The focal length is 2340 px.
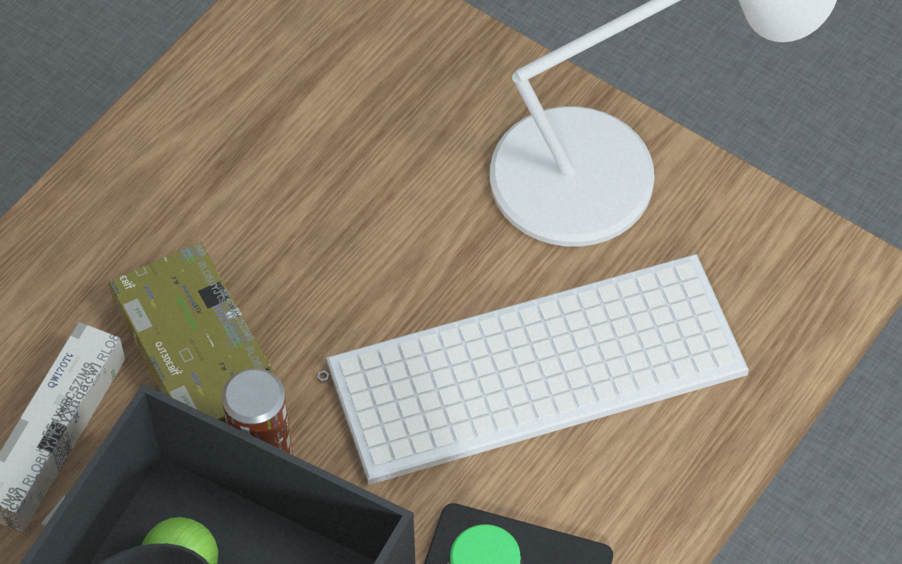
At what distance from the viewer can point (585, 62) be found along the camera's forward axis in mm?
3436

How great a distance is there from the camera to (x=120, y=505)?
2.029 meters

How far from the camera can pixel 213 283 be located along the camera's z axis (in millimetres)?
2129

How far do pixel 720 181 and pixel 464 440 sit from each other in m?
0.377

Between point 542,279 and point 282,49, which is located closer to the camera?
point 542,279

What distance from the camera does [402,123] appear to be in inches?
89.26

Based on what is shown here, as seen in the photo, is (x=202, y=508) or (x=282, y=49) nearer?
(x=202, y=508)

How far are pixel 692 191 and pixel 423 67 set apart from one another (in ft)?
0.972

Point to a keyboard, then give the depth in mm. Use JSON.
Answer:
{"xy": [534, 368], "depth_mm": 2103}

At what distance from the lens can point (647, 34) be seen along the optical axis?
136.31 inches

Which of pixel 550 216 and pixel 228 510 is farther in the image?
pixel 550 216

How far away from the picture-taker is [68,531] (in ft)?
6.367

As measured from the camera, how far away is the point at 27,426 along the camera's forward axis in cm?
204.6

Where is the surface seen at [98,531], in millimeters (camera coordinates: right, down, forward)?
(-302, 213, 2006)

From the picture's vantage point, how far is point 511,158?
87.51 inches

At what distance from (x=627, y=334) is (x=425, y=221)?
0.748 feet

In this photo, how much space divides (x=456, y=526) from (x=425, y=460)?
6.8 centimetres

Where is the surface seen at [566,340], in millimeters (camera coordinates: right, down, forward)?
(104, 53, 2118)
